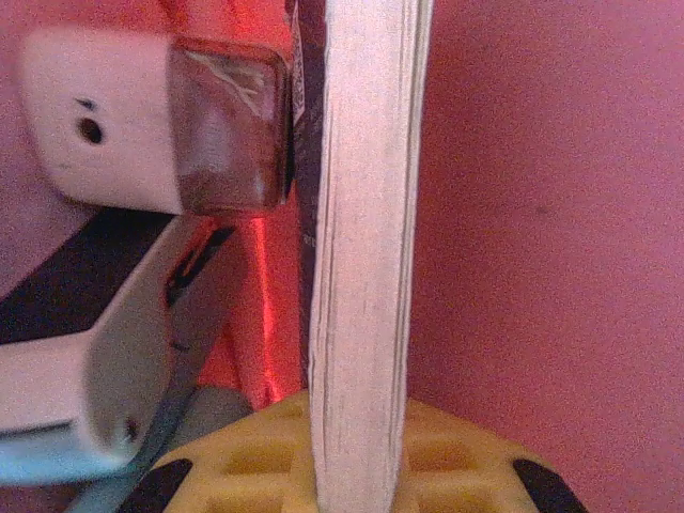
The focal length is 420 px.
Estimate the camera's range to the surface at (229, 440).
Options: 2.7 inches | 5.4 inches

2.7 inches

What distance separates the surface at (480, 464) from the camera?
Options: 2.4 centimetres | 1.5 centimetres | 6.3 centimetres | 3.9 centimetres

6.3 centimetres

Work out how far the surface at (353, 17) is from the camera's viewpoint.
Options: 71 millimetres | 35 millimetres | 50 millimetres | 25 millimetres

50 millimetres

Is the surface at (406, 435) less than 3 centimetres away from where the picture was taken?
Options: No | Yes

No

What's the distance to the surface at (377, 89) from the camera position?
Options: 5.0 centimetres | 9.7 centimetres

5.0 centimetres

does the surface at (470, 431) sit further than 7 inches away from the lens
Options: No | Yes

No

